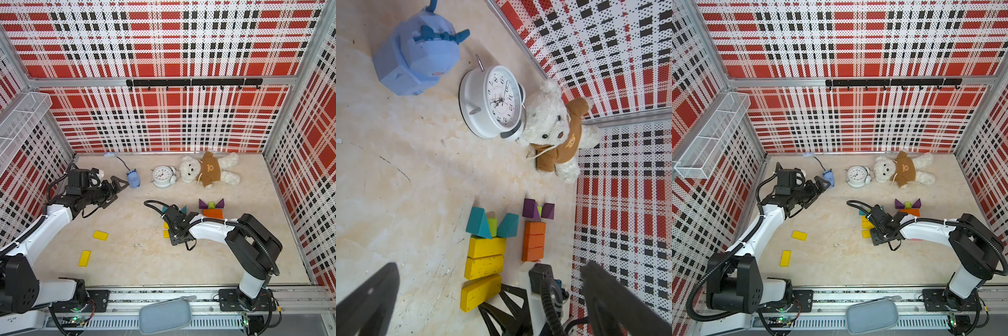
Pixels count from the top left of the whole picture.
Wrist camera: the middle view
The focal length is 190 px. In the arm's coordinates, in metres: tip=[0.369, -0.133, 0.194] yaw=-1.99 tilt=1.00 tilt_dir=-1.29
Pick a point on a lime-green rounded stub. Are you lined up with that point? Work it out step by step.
Lime-green rounded stub: pixel (492, 226)
Going straight down, the gripper lands at: (366, 227)
Gap right in the image ≈ 0.202 m
Gap up in the image ≈ -0.027 m
Image right, in the arm's axes = (cos(yaw), sin(yaw)) = (cos(-1.99), sin(-1.99)) = (-0.407, -0.913)
Image up, in the arm's axes = (-sin(yaw), cos(yaw)) = (0.913, -0.407)
Move = gap right × image right + gap up × image up = 0.202 × (-0.407, -0.913) + (-0.027) × (0.913, -0.407) = (-0.107, -0.173) m
Goal = tip + move = (0.369, -0.133) + (-0.107, -0.173) = (0.262, -0.306) m
Length of the move = √((-0.107)² + (-0.173)²) = 0.203 m
Lined up (within 0.02 m)? 0.203 ≥ 0.02, so no
